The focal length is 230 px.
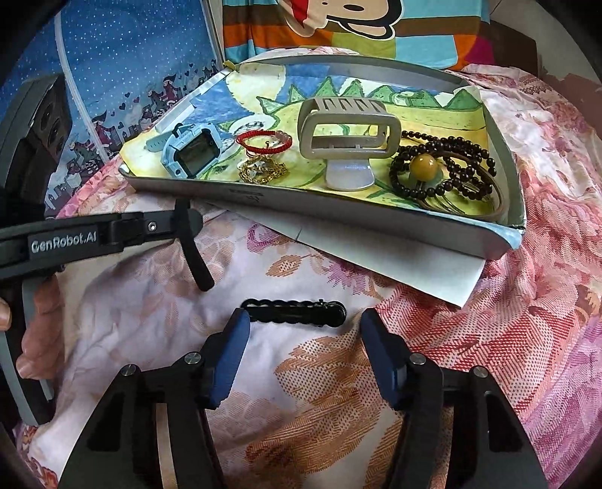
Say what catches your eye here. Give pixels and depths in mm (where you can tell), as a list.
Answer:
- shallow grey cardboard tray [376,220]: 116 mm
- red braided cord bracelet [263,141]
- black wavy-edged metal hair clip [297,310]: 119 mm
- pink floral bedspread [508,339]

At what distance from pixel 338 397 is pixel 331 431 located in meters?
0.02

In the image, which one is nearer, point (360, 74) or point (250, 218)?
point (250, 218)

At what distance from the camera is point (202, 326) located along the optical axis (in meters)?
0.12

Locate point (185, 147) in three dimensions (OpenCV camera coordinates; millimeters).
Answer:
(-93, -84, 153)

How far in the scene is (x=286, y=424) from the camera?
0.09 m

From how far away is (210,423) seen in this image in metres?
0.09

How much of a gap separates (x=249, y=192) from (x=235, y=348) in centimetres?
8.7

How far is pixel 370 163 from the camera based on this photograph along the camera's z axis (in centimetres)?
15.2

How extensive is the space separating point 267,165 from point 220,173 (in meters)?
0.05

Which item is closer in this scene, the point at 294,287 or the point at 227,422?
the point at 227,422

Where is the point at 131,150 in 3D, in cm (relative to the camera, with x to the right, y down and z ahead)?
(-19.2, -11.6, 18.8)

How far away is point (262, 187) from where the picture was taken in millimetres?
118

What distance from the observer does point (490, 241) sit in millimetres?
91

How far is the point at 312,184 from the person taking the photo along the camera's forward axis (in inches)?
5.91

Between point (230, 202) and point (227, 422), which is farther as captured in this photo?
point (230, 202)

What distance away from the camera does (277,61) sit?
24.8 cm

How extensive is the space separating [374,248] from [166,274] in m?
0.13
